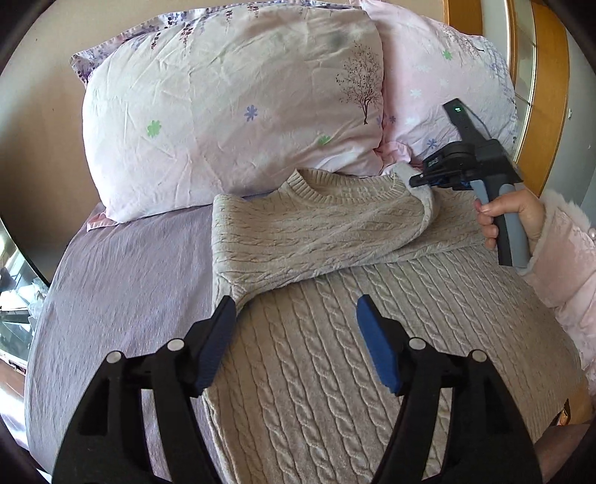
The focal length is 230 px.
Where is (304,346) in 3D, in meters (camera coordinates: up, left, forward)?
(-0.086, -0.006, 0.179)

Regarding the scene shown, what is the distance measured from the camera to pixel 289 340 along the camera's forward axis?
18.4 cm

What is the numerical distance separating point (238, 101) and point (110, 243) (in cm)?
29.3

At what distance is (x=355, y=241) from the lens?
0.25 meters

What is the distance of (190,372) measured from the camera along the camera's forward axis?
0.07m

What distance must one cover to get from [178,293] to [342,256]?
7.10 inches

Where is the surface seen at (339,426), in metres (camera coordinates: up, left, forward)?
(-0.135, -0.032, 0.128)

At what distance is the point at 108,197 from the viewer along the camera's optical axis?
28.3cm

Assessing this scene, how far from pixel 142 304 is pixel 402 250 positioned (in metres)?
0.31

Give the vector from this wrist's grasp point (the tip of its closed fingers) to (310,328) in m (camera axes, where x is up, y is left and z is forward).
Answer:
(-0.038, -0.013, 0.060)

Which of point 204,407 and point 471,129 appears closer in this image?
point 204,407

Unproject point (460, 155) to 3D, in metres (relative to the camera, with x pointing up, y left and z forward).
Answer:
(0.096, -0.177, 0.187)

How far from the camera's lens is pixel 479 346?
155 millimetres

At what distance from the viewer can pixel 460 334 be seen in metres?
0.17

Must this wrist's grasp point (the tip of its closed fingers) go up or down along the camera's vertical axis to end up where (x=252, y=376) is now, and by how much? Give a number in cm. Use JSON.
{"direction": "down", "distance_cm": 7.1}

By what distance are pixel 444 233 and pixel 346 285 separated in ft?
0.55

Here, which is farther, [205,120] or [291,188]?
[291,188]

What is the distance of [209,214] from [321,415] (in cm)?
28.9

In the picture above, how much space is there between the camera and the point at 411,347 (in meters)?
0.07

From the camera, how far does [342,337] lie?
18.3cm

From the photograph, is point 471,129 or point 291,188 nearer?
point 471,129

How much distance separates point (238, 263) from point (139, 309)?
130 millimetres

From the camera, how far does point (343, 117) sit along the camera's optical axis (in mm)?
309

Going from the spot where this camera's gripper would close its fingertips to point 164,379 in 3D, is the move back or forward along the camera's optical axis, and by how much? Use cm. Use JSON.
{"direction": "back", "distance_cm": 7.5}

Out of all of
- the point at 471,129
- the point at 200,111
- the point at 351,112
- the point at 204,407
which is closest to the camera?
the point at 204,407

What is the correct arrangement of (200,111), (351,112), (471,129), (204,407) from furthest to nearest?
(351,112) → (200,111) → (471,129) → (204,407)

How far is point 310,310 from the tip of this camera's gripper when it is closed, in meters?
0.08
